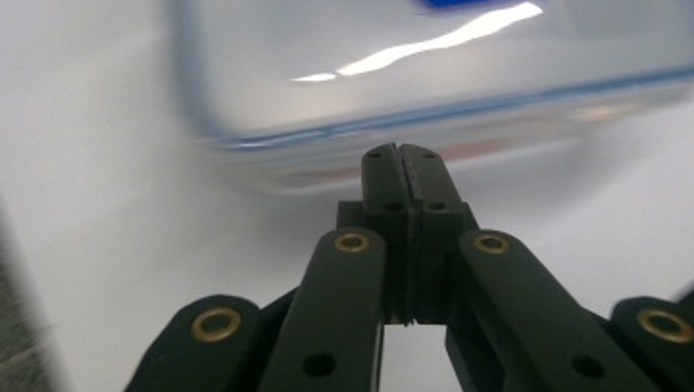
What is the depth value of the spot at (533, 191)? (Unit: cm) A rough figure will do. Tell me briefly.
Seen from the camera, the spot at (533, 191) lies at a depth of 19 centimeters.
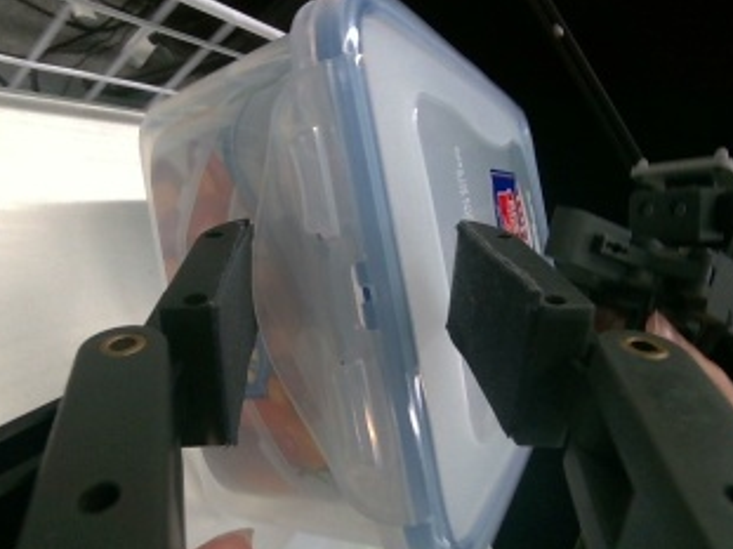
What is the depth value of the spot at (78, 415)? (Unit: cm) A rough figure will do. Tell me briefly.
Seen from the camera, the spot at (78, 415) lies at a depth of 6 centimeters.
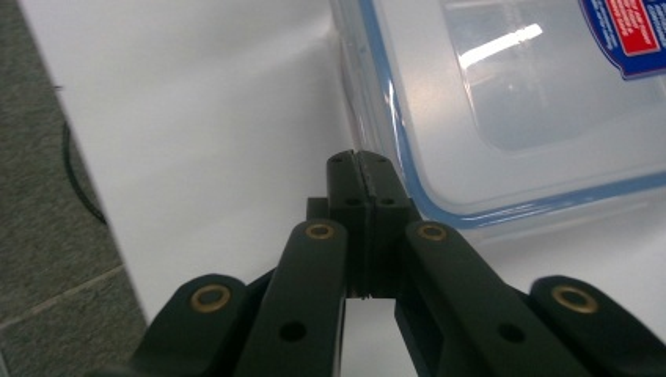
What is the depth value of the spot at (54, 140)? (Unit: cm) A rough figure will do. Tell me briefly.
Seen from the camera, the spot at (54, 140) lies at a depth of 82 centimeters.
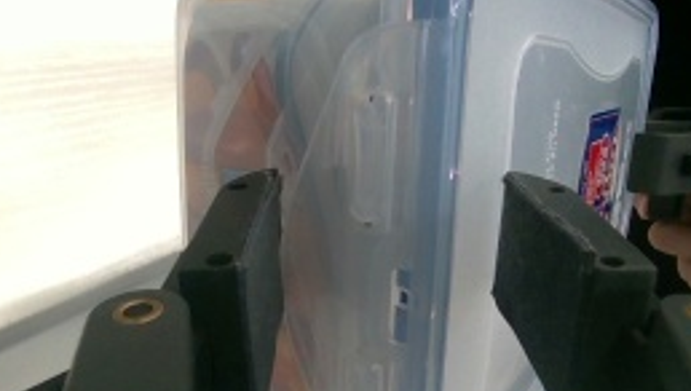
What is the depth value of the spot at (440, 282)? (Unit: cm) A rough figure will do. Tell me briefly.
Seen from the camera, the spot at (440, 282) lies at a depth of 11 centimeters.
